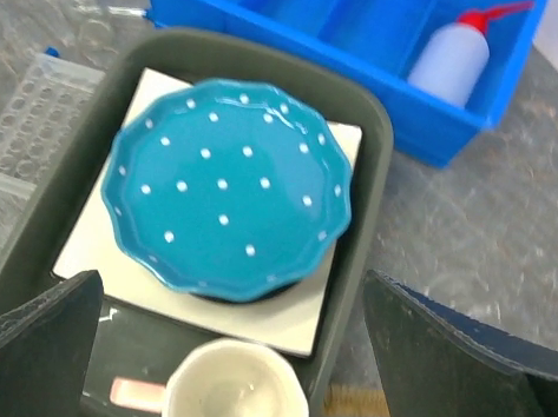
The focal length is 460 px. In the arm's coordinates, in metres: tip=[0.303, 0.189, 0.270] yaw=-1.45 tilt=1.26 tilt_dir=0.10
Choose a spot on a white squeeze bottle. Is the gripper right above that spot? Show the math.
White squeeze bottle: pixel (447, 70)
Going straight down, the gripper lands at: (219, 344)
Gap right in the image: about 0.211 m
Gap up in the image: about 0.254 m
Image right, in the arm's axes = (cos(yaw), sin(yaw)) = (cos(-1.45), sin(-1.45)) = (0.121, -0.993)
Image up, in the arm's axes = (-sin(yaw), cos(yaw)) = (0.993, 0.121)
Move = gap right * image right + gap up * image up = 0.211 * (0.121, -0.993) + 0.254 * (0.993, 0.121) = (0.278, -0.179) m
New position = tip + move = (0.303, 0.189) + (0.278, -0.179) = (0.581, 0.010) m
Length of the move = sqrt(0.278^2 + (-0.179)^2) = 0.331 m
Lined up (within 0.02 m)? 0.331 >= 0.02, so no
